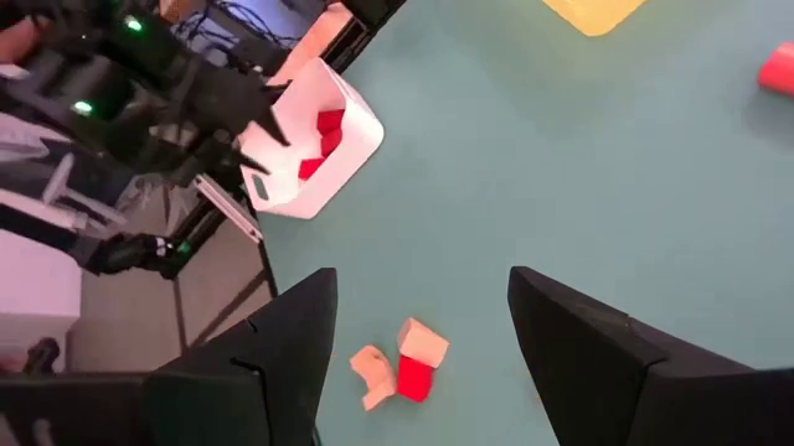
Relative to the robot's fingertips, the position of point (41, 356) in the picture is lower.
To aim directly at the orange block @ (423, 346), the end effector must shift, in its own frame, down.
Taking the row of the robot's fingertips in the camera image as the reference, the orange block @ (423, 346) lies below it.
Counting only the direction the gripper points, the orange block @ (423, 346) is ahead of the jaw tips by 23.7 cm.
